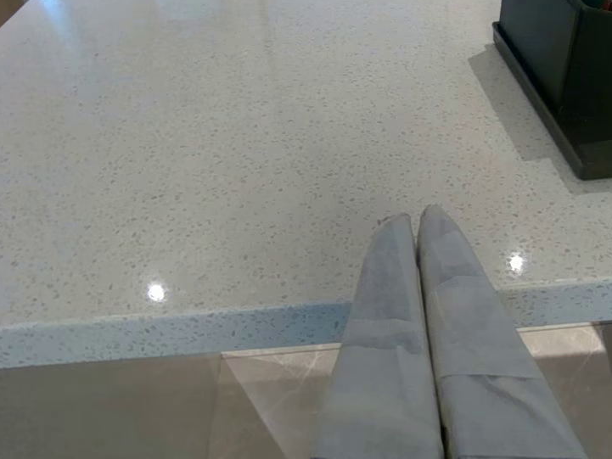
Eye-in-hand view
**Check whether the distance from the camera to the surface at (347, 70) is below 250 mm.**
No.

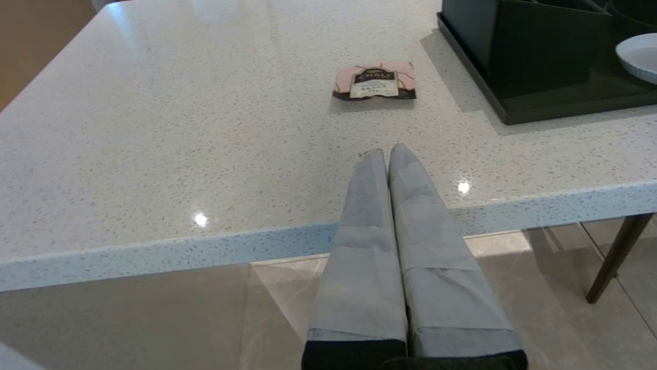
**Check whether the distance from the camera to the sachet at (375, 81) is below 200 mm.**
No.

